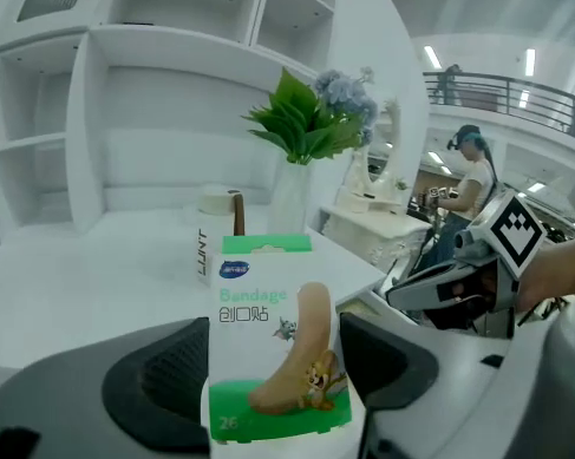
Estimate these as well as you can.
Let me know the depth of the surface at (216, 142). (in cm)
Close to 62.7 centimetres.
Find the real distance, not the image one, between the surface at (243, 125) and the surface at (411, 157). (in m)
Close to 1.730 metres.
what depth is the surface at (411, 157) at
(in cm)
Estimated at 157.5 centimetres.
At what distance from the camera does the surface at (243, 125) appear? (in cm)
Around 66.2 centimetres.
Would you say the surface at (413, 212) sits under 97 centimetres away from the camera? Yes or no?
No
